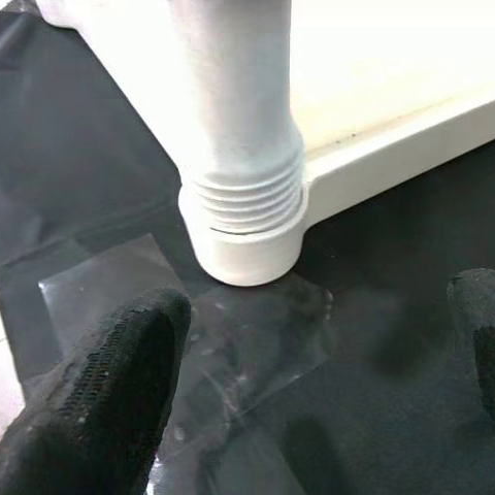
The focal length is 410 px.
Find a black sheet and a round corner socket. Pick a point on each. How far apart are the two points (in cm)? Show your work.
Black sheet: pixel (70, 179), depth ≈ 21.5 cm
Round corner socket: pixel (246, 260), depth ≈ 16.4 cm
Difference across the image ≈ 10.7 cm
Depth difference = 21.5 - 16.4 = 5.1 cm
Total distance = √(difference across the image² + depth difference²) = √(10.7² + 5.1²) = 11.9 cm
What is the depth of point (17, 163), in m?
0.22
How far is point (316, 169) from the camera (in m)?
0.18
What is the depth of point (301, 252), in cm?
19.1
